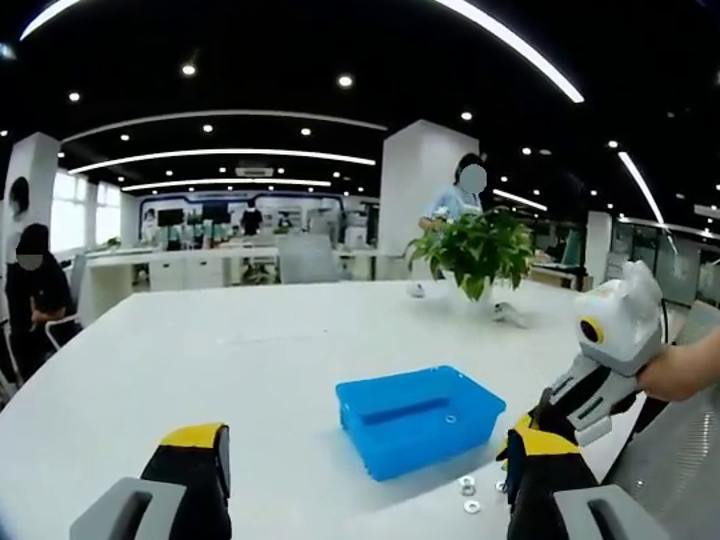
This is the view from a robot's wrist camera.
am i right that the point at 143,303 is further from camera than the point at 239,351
Yes.
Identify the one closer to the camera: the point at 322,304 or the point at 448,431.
The point at 448,431.
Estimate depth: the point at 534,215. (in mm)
About 4492 millimetres.
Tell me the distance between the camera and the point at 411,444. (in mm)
About 216 millimetres.
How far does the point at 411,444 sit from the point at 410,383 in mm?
About 127 millimetres.
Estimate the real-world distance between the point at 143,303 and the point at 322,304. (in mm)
About 647 millimetres.
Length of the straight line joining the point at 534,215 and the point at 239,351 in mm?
About 5437 millimetres.
